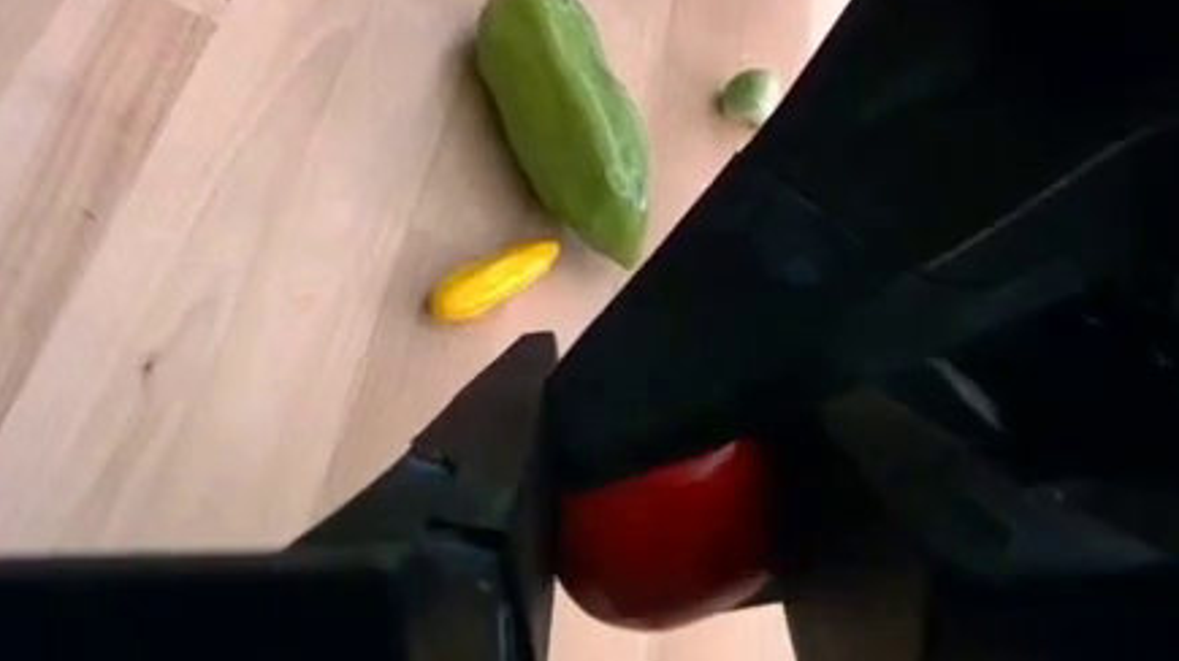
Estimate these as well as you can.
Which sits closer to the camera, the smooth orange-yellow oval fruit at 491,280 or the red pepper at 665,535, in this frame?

the red pepper

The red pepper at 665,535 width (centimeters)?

2.2 cm

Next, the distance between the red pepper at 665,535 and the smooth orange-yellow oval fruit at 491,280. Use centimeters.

25.6 cm

